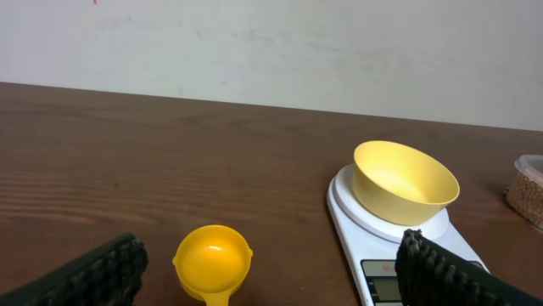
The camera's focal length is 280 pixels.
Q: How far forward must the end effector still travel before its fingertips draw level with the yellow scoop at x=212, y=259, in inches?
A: Roughly 4.6 in.
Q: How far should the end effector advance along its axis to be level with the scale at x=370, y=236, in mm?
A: 157 mm more.
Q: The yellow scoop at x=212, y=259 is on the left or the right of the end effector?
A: The answer is left.
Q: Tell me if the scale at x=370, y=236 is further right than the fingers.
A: yes
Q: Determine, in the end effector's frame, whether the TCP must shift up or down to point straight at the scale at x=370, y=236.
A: It's down.
